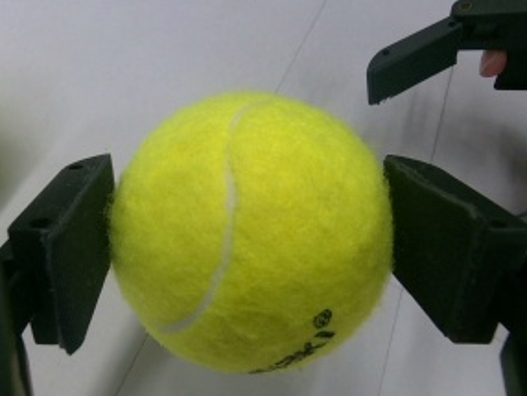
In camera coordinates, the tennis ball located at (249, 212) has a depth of 7.7 centimetres.
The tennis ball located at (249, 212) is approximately 6.6 centimetres in width.
